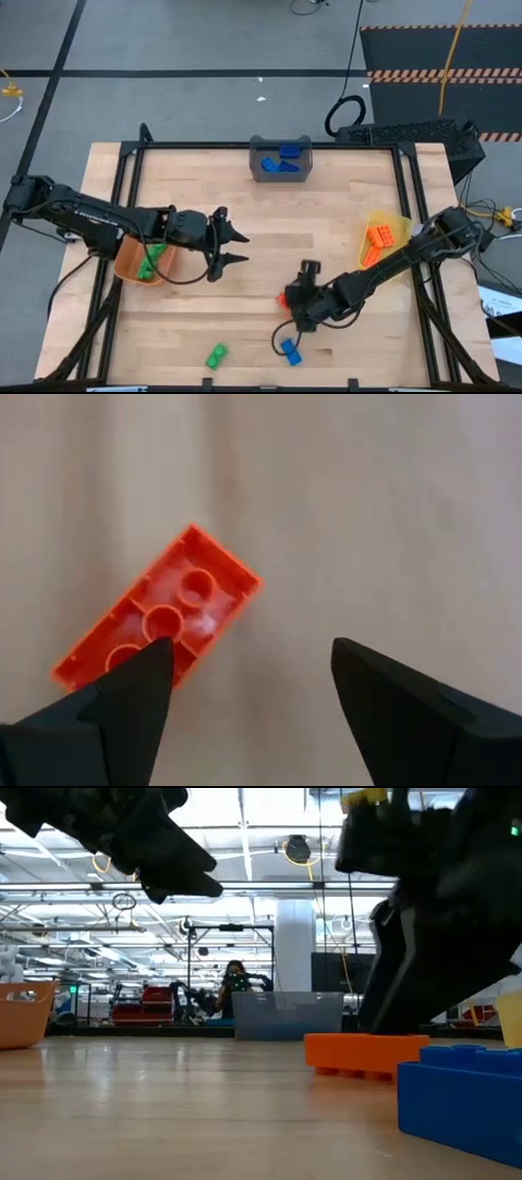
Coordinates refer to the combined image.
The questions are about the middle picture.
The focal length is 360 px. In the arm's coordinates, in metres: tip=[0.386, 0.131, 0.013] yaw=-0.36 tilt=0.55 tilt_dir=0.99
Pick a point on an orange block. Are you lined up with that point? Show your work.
Orange block: at (156, 623)
Where the gripper would land: (241, 653)
Gap right in the image ≈ -0.029 m
Gap up in the image ≈ 0.009 m
Image right, in the arm's axes = (cos(yaw), sin(yaw)) = (cos(-0.36), sin(-0.36)) = (0.936, -0.352)
Image up, in the arm's axes = (-sin(yaw), cos(yaw)) = (0.352, 0.936)
Move = gap right × image right + gap up × image up = -0.029 × (0.936, -0.352) + 0.009 × (0.352, 0.936) = (-0.024, 0.019) m
Goal = tip + move = (0.386, 0.131) + (-0.024, 0.019) = (0.362, 0.150) m
Length of the move = √((-0.024)² + 0.019²) = 0.031 m
Lined up (within 0.02 m)? 0.031 ≥ 0.02, so no
